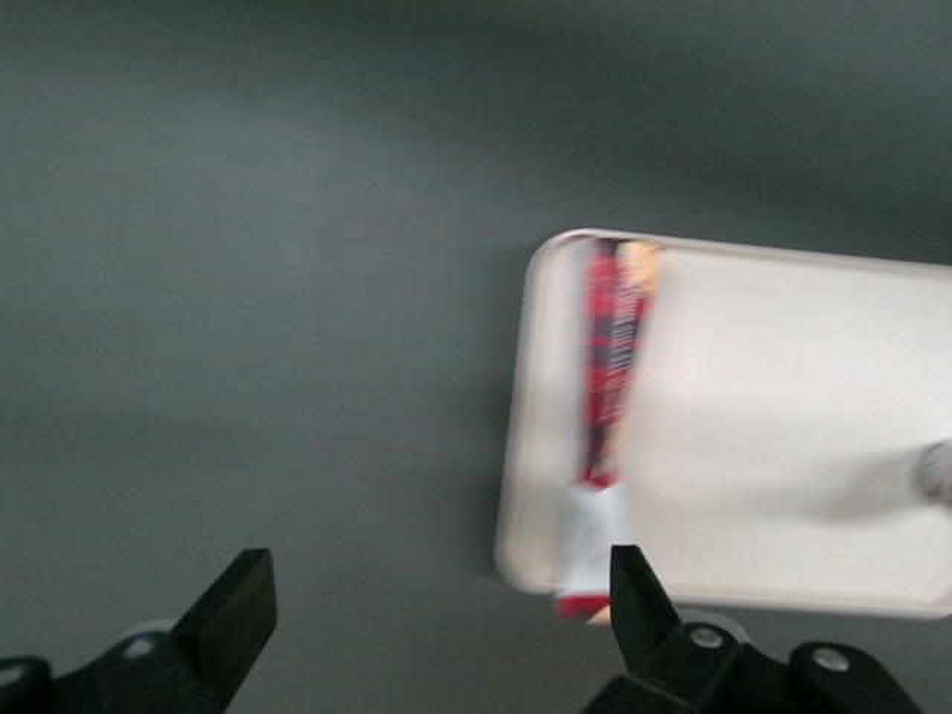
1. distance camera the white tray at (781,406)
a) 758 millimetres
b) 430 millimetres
b) 430 millimetres
